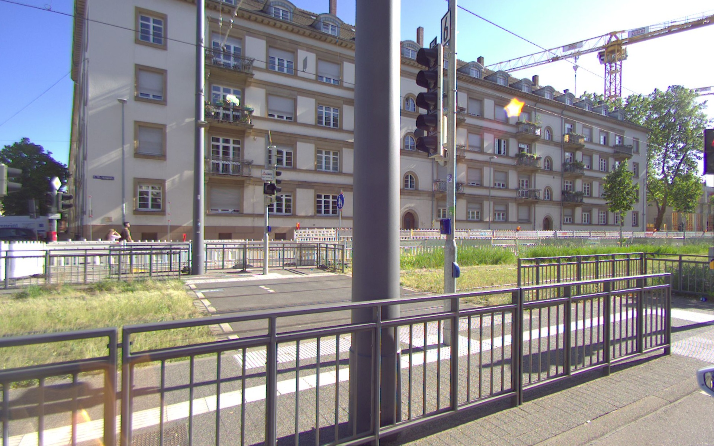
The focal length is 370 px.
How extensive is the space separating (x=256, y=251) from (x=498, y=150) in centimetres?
2938

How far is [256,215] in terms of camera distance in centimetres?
2463

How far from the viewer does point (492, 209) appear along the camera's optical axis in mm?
36031

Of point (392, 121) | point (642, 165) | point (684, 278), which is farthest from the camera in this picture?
point (642, 165)

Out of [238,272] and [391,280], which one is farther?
[238,272]

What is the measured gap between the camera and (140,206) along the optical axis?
70.2 feet

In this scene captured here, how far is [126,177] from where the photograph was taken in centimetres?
2085

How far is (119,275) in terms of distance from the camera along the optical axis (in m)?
11.1

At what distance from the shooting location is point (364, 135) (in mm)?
2478

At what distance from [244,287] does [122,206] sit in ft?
52.2

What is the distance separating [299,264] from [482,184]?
83.7 feet

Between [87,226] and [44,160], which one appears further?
[44,160]

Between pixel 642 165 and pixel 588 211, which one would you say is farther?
pixel 642 165

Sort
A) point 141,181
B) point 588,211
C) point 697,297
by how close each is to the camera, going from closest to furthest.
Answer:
point 697,297 < point 141,181 < point 588,211

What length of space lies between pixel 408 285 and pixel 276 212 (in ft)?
57.2

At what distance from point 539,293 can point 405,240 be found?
9.25 meters

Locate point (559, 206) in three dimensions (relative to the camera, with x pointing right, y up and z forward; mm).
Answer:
(22463, 2145, 41274)

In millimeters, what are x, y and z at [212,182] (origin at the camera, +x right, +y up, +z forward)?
(-9325, 2612, 23165)

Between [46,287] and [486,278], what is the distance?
11219mm

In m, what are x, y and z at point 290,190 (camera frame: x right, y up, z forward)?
(-4.87, 2.40, 25.90)

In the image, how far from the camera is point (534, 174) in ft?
128

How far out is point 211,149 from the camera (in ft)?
77.5

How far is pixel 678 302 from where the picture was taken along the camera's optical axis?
7.52 m
